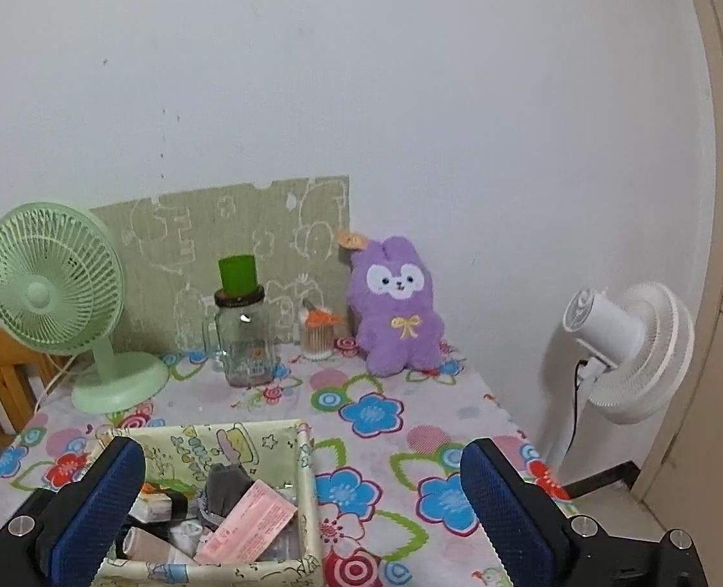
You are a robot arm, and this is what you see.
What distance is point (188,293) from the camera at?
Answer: 64.0 centimeters.
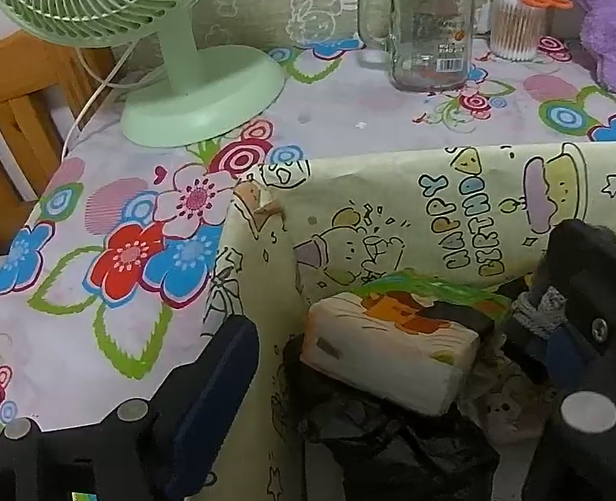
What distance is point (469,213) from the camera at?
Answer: 17.7 centimeters.
